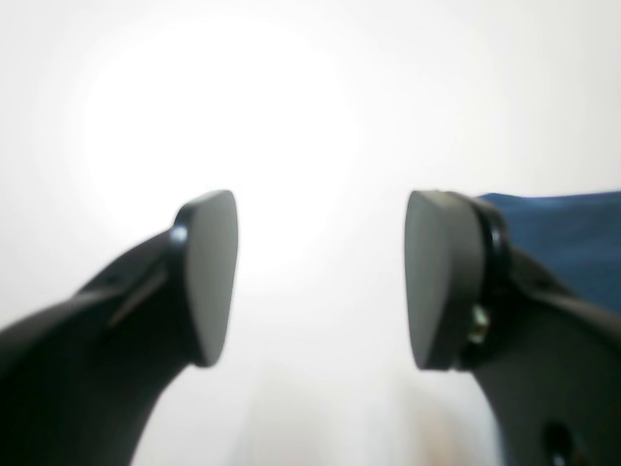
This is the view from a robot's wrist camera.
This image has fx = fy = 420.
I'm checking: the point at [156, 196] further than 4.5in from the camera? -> Yes
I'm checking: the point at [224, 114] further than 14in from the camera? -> No
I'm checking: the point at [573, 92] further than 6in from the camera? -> Yes
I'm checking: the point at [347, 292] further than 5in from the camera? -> Yes
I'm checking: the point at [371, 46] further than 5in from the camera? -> Yes
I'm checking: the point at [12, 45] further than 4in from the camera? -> Yes
